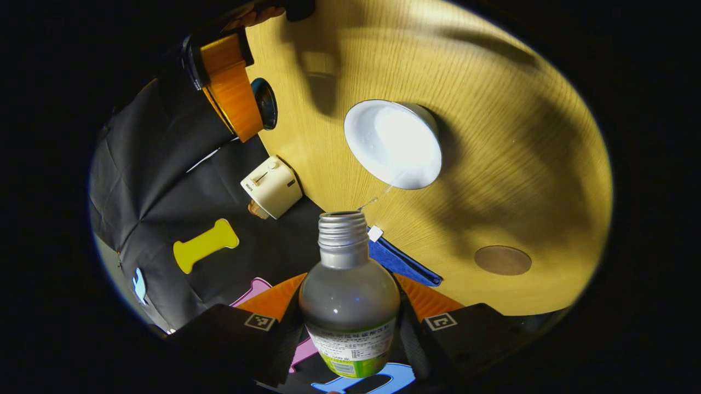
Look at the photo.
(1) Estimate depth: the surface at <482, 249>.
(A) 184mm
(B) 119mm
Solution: A
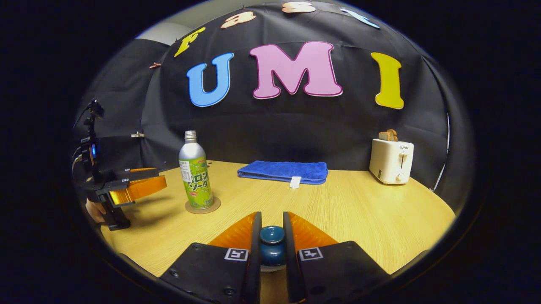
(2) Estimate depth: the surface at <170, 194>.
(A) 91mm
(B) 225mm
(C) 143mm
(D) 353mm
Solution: D
